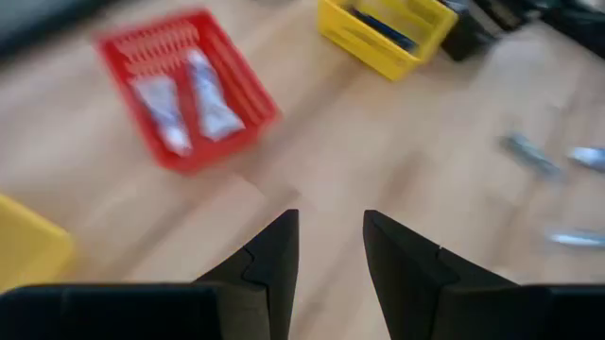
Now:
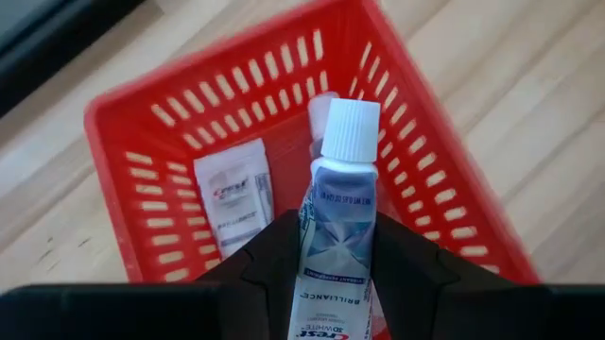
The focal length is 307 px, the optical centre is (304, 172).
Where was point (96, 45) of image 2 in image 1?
[73, 34]
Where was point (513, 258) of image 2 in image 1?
[255, 83]
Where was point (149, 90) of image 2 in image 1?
[123, 36]
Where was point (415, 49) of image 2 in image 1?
[240, 43]
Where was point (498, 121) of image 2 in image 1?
[275, 70]
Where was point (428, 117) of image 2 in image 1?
[229, 47]
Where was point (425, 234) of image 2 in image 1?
[240, 100]
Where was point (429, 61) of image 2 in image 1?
[246, 48]
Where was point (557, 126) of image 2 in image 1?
[297, 72]
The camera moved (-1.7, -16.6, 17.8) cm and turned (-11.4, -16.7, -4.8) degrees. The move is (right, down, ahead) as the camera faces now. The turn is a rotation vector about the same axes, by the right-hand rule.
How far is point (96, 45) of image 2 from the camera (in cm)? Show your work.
Match in image 1: (73, 34)
Lens distortion: small
Without the rotation = (73, 34) rotated by (11.4, 16.7, 4.8) degrees = (187, -33)
Disparity in x = 187 - 96 = 91 px
Pixels from centre = 187 - 304 = -117 px
Depth = (focal length * move right - pixels from centre * move ahead) / disparity = (307 * (-1.7) - (-117) * 17.8) / 91 = (-521.9 - (-2082.6)) / 91 = 1560.7 / 91 = 17.2 cm
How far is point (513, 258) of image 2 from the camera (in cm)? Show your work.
Match in image 1: (255, 83)
Lens distortion: small
Without the rotation = (255, 83) rotated by (11.4, 16.7, 4.8) degrees = (356, 11)
Disparity in y = 11 - 258 = -247 px
Pixels from centre = 11 - 172 = -161 px
Depth = (focal length * move down - pixels from centre * move ahead) / disparity = (307 * (-16.6) - (-161) * 17.8) / (-247) = (-5096.2 - (-2865.8)) / (-247) = -2230.4 / (-247) = 9.0 cm
